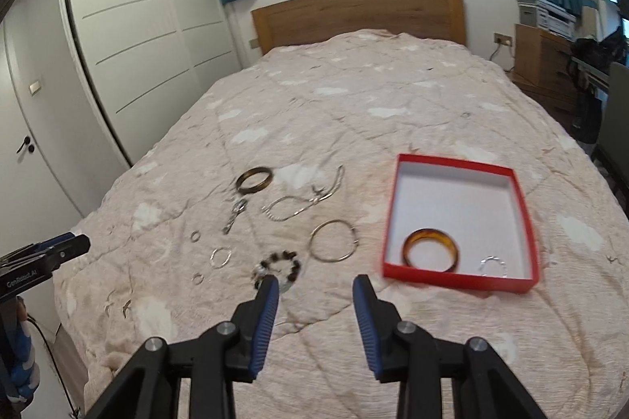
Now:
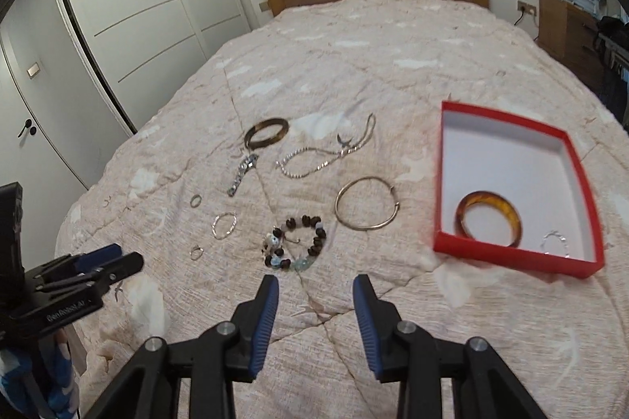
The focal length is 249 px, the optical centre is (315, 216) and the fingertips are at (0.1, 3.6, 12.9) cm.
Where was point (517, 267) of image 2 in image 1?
[453, 287]
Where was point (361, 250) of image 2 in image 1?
[327, 276]
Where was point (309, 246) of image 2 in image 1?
[288, 274]
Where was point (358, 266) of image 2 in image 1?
[324, 289]
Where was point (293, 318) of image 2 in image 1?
[276, 327]
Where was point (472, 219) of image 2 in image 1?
[416, 251]
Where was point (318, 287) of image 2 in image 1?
[294, 304]
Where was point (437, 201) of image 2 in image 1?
[386, 239]
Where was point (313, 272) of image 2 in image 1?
[290, 293]
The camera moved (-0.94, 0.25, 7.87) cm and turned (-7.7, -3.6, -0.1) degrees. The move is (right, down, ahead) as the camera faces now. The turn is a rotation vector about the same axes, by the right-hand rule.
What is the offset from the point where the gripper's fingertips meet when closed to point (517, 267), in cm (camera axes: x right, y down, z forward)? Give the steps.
In image 1: (453, 287)
Lens distortion: too large to triangulate
Depth by eye: about 16.1 cm
Right of the camera: about 17.7 cm
Down from the camera: about 4.5 cm
From the fingertips = (right, down, depth) - fingertips = (17.7, 4.5, 16.1) - (0.1, 3.6, 12.9) = (17.6, 0.9, 3.2) cm
If I closed now, would that point be between the fingertips? no
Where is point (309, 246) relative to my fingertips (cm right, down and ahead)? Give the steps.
In image 1: (288, 274)
Lens distortion: small
Without the rotation = (288, 274) rotated by (7.7, 3.6, 0.1) degrees = (304, 239)
Disparity in y = 239 - 246 = -7 px, too small to triangulate
Depth by eye: about 24.1 cm
Right of the camera = (x - centre x) * depth / focal length = (309 - 315) * 24.1 / 249 = -0.6 cm
Down from the camera = (y - centre y) * depth / focal length = (246 - 216) * 24.1 / 249 = 2.9 cm
From the fingertips = (right, down, depth) - fingertips = (-0.6, 2.9, 24.1) - (0.1, 3.6, 12.9) = (-0.7, -0.7, 11.2) cm
If I closed now, would that point be between the fingertips? no
